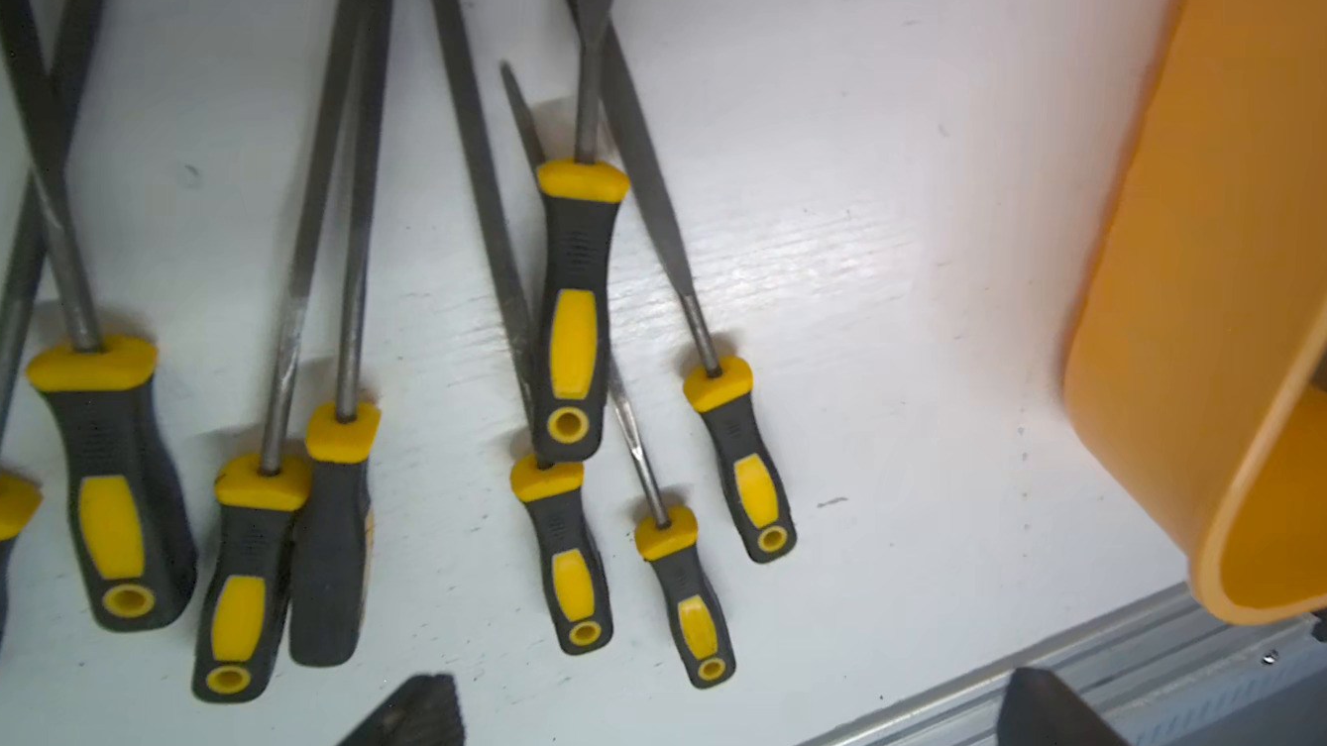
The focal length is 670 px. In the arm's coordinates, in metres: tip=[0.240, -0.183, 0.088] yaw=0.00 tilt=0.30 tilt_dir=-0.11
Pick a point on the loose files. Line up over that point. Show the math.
Loose files: at (567, 317)
Spot straight below the gripper: (639, 382)
Offset right in the picture ≈ -0.015 m
Offset up in the picture ≈ 0.028 m
Picture right, in the arm's axes = (cos(yaw), sin(yaw)) = (cos(0.00), sin(0.00)) = (1.000, 0.000)
Picture up, in the arm's axes = (-sin(yaw), cos(yaw)) = (0.000, 1.000)
Move = offset right × picture right + offset up × picture up = -0.015 × (1.000, 0.000) + 0.028 × (0.000, 1.000) = (-0.015, 0.028) m
Goal = tip + move = (0.240, -0.183) + (-0.015, 0.028) = (0.225, -0.155) m
Distance to move = √((-0.015)² + 0.028²) = 0.032 m
Lined up already (within 0.02 m)? 0.032 ≥ 0.02, so no
